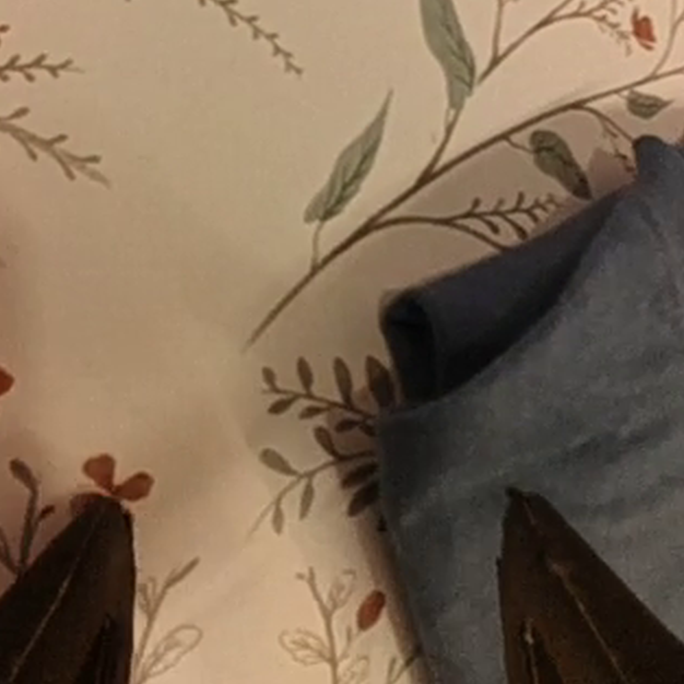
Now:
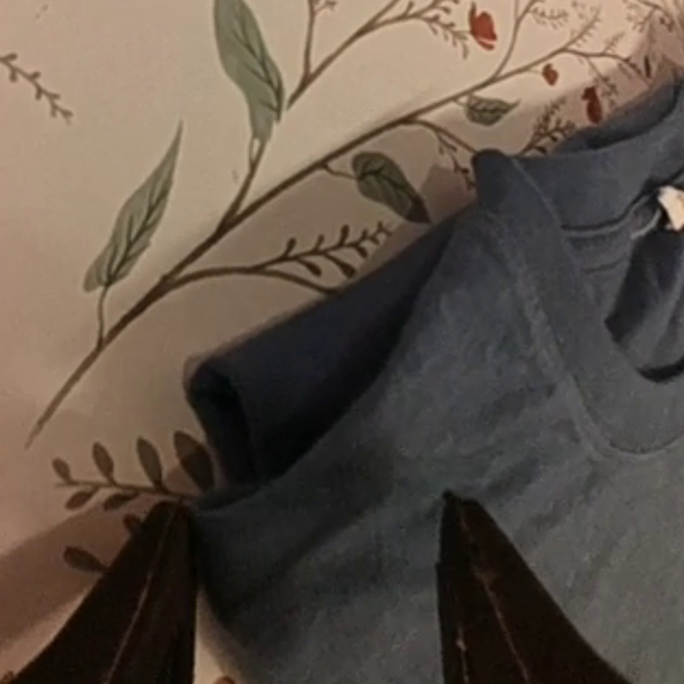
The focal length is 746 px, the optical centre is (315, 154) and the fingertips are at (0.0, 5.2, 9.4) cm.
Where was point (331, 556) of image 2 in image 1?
[488, 479]
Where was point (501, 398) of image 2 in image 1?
[649, 353]
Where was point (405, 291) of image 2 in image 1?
[573, 248]
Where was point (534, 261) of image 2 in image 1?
[683, 235]
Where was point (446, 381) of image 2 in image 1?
[605, 325]
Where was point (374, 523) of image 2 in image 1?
[527, 455]
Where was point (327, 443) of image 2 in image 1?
[497, 375]
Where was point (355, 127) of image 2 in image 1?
[533, 107]
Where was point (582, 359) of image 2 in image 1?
out of view
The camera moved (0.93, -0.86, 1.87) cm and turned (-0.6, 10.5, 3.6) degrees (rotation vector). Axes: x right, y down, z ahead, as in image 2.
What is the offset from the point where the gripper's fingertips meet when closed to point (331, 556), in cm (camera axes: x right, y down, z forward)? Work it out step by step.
In image 1: (488, 479)
Lens distortion: too large to triangulate
Depth ≈ 10.6 cm
Right of the camera ≈ 0.3 cm
Down from the camera ≈ 6.3 cm
From the fingertips = (right, down, depth) − fingertips = (0.3, 6.3, 10.6) − (0.0, 5.2, 9.4) = (0.3, 1.1, 1.2) cm
Would the fingertips close on that exact spot? maybe
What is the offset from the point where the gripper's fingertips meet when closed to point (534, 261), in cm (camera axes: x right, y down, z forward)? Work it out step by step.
In image 1: (683, 235)
Lens distortion: significant, but it mostly cancels in the depth
Corrected for the turn = (683, 235) rotated by (0.6, -10.5, -3.6) degrees = (529, 204)
Parallax in y = 204 − 261 = -57 px
Pixels from centre = 204 − 154 = 50 px
Depth = (focal length × move down − pixels from centre × move ahead) ÷ parallax = (746 × (-0.86) − 50 × 1.87) ÷ (-57) = (-641.56 − 93.5) ÷ (-57) = -735.06 ÷ (-57) = 12.9 cm
Right of the camera = (x − centre x) × depth ÷ focal length = (534 − 315) × 12.9 ÷ 746 = 3.8 cm
Down from the camera = (y − centre y) × depth ÷ focal length = (261 − 154) × 12.9 ÷ 746 = 1.9 cm
From the fingertips = (right, down, depth) − fingertips = (3.8, 1.9, 12.9) − (0.0, 5.2, 9.4) = (3.8, -3.3, 3.5) cm
Would the fingertips close on that exact spot? no
